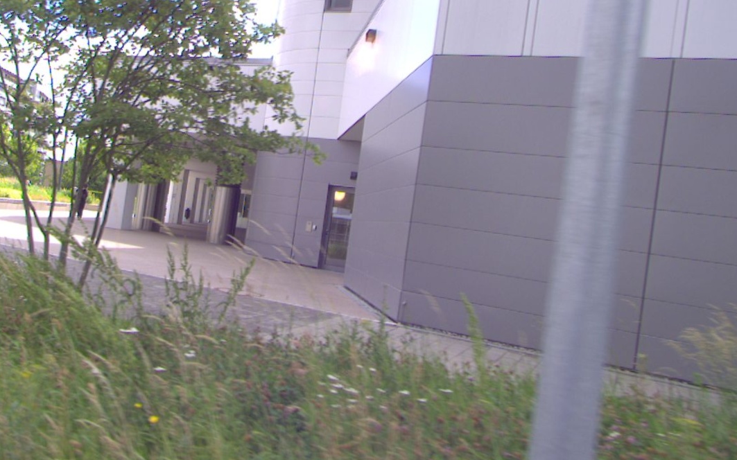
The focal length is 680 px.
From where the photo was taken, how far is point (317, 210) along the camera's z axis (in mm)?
19340

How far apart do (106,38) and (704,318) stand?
6.93 meters

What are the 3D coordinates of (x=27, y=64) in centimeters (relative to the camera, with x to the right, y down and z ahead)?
(-306, -143, 576)

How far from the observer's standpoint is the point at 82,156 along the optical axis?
5.07 meters

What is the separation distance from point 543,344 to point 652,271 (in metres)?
1.48

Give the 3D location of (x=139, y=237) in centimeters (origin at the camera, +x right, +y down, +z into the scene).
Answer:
(-754, 24, 2172)

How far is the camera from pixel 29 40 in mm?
4752

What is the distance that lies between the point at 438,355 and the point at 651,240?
2.81 m

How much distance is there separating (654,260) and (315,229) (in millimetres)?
11878

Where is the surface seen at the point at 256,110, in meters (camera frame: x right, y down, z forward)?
(-0.81, -0.82, 4.81)

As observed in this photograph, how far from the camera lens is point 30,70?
16.5 feet

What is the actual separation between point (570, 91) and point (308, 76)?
11.9 m

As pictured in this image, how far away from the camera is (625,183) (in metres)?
1.79

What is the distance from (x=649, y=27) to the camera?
72.0 inches

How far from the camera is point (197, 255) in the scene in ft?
59.2

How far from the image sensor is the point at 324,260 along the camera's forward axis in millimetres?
19392

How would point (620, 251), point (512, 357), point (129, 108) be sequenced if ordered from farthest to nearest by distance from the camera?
1. point (512, 357)
2. point (129, 108)
3. point (620, 251)

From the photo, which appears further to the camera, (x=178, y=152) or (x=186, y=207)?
(x=186, y=207)

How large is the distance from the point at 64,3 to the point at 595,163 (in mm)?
4630

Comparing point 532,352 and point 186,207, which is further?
point 186,207

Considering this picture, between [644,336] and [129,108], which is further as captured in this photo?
[644,336]

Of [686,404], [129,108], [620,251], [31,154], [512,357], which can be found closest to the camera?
[620,251]

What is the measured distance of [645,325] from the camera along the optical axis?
8402mm
